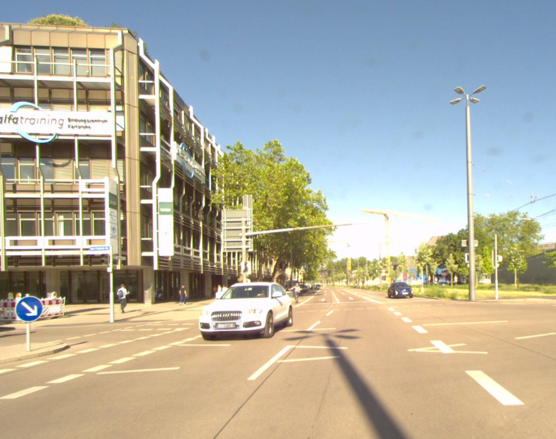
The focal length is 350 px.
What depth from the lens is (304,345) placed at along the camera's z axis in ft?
28.6

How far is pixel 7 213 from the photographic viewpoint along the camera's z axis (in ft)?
99.2

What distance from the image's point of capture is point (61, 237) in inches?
1112

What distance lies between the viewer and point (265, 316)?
369 inches

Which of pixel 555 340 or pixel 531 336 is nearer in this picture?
pixel 555 340

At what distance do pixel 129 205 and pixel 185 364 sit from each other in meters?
23.6

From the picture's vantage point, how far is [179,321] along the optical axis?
18.2 metres

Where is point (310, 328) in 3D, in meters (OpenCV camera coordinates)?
(1.24, 3.94, 12.24)

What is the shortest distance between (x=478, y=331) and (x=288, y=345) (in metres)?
5.58

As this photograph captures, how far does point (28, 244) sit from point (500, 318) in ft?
104

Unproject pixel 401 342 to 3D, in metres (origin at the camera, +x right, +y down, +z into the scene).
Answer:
(3.14, 3.08, 8.05)

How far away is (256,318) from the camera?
30.4 ft

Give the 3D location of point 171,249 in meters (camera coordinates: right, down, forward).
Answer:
(-7.73, 2.50, 28.88)

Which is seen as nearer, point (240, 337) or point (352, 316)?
point (240, 337)

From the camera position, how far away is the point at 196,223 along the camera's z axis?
130 feet

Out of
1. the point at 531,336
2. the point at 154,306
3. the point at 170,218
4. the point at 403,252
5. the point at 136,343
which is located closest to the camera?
the point at 531,336

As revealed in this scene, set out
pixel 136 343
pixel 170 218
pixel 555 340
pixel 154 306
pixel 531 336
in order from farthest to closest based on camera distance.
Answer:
pixel 170 218
pixel 154 306
pixel 136 343
pixel 531 336
pixel 555 340

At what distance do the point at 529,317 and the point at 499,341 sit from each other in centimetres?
551

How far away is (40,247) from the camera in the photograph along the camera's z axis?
28308 millimetres

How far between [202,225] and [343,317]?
26.1m

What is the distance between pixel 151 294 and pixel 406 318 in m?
23.5

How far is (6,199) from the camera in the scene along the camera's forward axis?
2939 cm

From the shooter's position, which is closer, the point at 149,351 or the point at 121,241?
the point at 149,351
